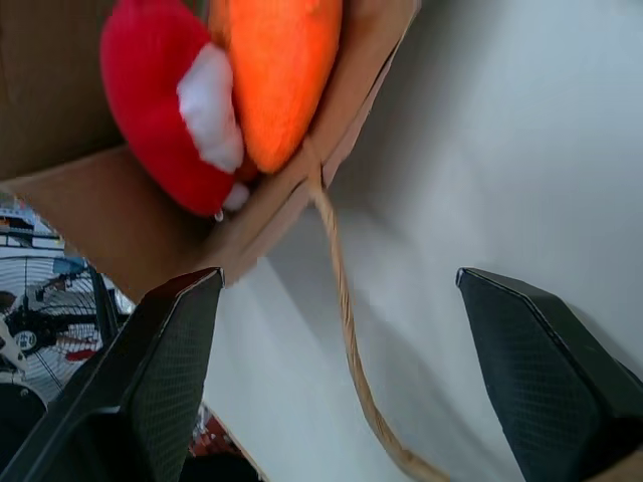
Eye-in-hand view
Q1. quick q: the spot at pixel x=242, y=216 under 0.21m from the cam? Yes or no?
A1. yes

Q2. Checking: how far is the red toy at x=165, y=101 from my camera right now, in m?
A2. approximately 0.136m

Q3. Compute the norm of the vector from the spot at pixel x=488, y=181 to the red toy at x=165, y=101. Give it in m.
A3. approximately 0.108m

